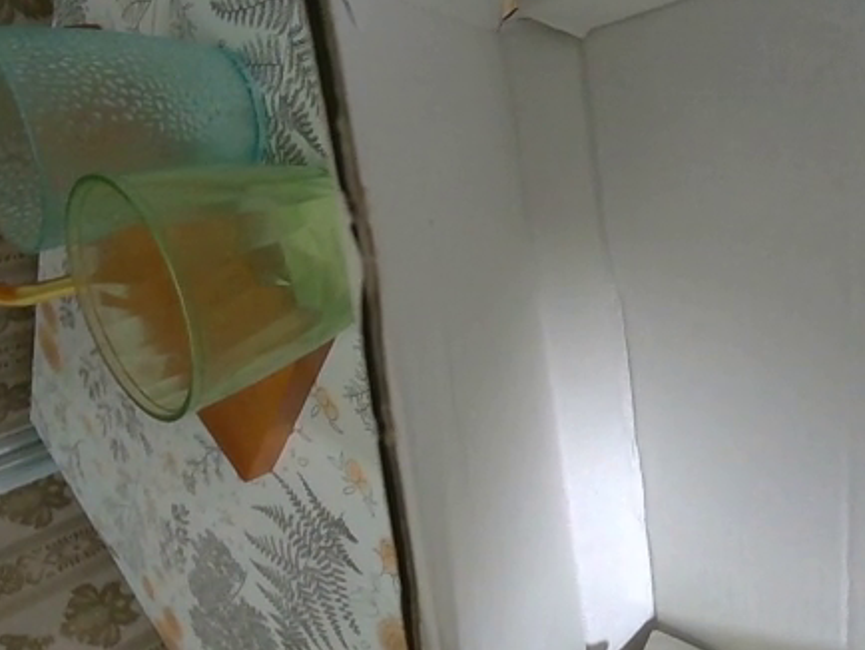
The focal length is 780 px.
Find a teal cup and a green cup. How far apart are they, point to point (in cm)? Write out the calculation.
Teal cup: pixel (56, 106), depth ≈ 25.0 cm
Green cup: pixel (212, 280), depth ≈ 23.4 cm
Difference across the image ≈ 8.1 cm
Depth difference = 25.0 - 23.4 = 1.6 cm
Straight-line distance = √(difference across the image² + depth difference²) = √(8.1² + 1.6²) = 8.3 cm
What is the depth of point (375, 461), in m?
0.350
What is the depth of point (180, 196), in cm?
23.6
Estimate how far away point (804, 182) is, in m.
0.166
